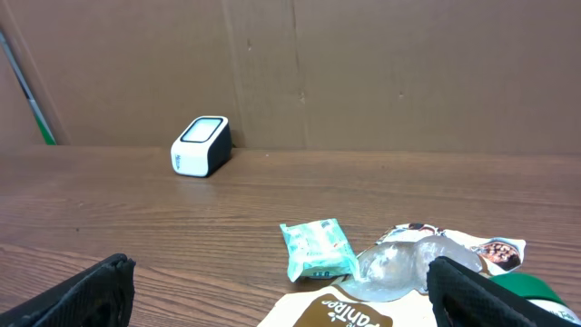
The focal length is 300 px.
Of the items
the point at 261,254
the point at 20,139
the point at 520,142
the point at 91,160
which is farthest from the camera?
the point at 20,139

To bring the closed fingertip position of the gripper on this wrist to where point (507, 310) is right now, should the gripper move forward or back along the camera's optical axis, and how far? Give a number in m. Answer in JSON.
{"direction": "back", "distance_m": 0.033}

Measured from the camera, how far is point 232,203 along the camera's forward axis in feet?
1.610

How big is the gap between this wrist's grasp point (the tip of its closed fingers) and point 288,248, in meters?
0.255

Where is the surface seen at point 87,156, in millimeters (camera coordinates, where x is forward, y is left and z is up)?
(772, 529, 15)

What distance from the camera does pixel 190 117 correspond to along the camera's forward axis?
729mm

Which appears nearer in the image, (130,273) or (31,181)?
(130,273)

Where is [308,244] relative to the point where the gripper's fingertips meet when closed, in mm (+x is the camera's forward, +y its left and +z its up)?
(237, -23, -58)

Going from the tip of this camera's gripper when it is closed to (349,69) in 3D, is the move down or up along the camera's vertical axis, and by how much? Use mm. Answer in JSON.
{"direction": "up", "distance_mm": 212}

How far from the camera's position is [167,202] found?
515 mm

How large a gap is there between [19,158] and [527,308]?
1096 millimetres

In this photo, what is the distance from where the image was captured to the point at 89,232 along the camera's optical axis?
453mm

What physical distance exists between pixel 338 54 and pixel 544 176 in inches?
15.80

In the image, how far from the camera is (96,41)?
2.373ft

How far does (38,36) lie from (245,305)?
91.6 cm

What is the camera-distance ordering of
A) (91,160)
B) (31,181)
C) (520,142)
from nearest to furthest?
1. (520,142)
2. (31,181)
3. (91,160)

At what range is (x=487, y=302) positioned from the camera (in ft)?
0.221

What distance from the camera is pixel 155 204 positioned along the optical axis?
0.509m

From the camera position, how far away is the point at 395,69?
541 millimetres

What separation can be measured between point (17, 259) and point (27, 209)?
0.172 metres

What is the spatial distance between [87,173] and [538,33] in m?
0.904

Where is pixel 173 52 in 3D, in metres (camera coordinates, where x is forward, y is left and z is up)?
(0.663, 0.258, 0.249)

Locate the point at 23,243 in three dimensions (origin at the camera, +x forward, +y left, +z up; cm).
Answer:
(43.9, 39.8, -12.3)

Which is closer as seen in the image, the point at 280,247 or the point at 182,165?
the point at 280,247

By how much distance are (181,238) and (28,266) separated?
20.1cm

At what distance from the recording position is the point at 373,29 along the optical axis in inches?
20.56
